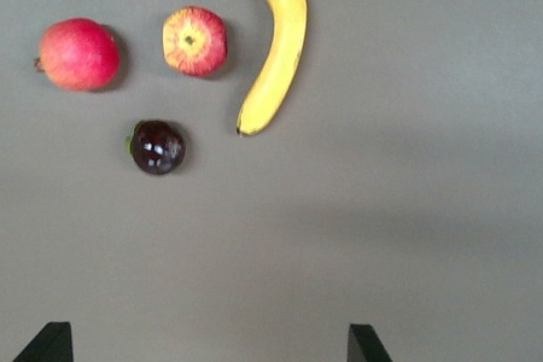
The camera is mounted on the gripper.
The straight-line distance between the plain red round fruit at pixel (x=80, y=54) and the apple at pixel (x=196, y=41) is 116 mm.
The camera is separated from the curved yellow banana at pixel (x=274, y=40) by 481 mm.
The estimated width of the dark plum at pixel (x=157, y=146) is 59 mm.
